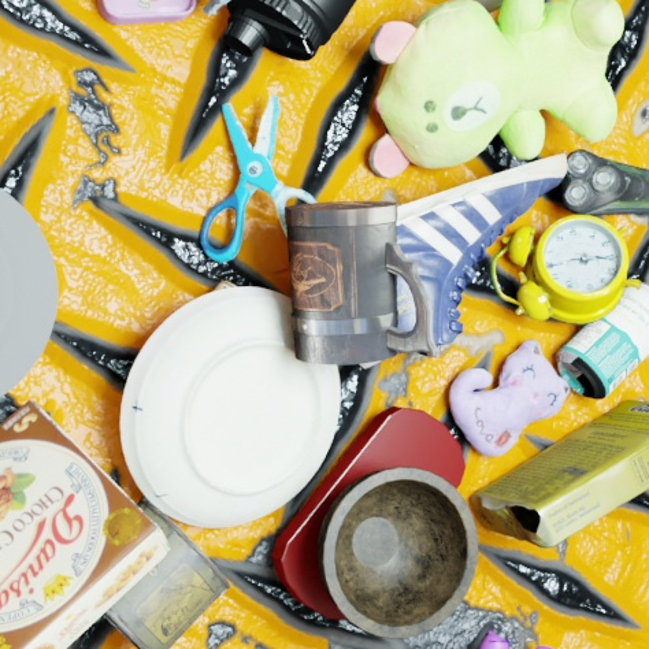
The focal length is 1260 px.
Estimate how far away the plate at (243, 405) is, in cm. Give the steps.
Opposite edges: (224, 284), (224, 526)
Physical size ≈ 17.7 cm
Apparent size = 526 - 284 = 242 px
Depth = focal length * physical size / apparent size = 1260 * 17.7 / 242 = 92.2 cm
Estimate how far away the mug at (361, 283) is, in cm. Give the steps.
Opposite edges: (361, 202), (361, 365)
Physical size ≈ 11.4 cm
Apparent size = 365 - 202 = 163 px
Depth = focal length * physical size / apparent size = 1260 * 11.4 / 163 = 88.1 cm
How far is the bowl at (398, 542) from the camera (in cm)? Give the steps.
Opposite edges: (398, 467), (398, 637)
Physical size ≈ 12.5 cm
Apparent size = 637 - 467 = 170 px
Depth = focal length * physical size / apparent size = 1260 * 12.5 / 170 = 92.6 cm
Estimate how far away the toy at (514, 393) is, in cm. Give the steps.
Opposite edges: (460, 428), (551, 364)
Physical size ≈ 9.1 cm
Apparent size = sqrt((551 - 460)^2 + (428 - 364)^2) = 111 px
Depth = focal length * physical size / apparent size = 1260 * 9.1 / 111 = 103.3 cm
